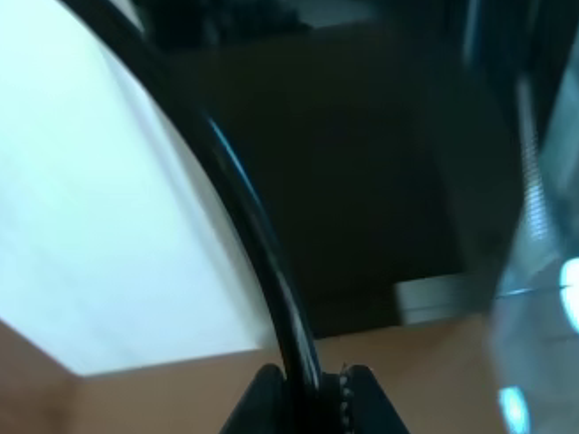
From this vantage point, how far off is point 160,323, in millimetres? A rough figure will do.
966

Where along the depth axis is point 61,156, counting from the camera, in millimetres? A rough figure will do.
614

Depth to point 349,254, please. [millimetres] A rough figure will do.
1403

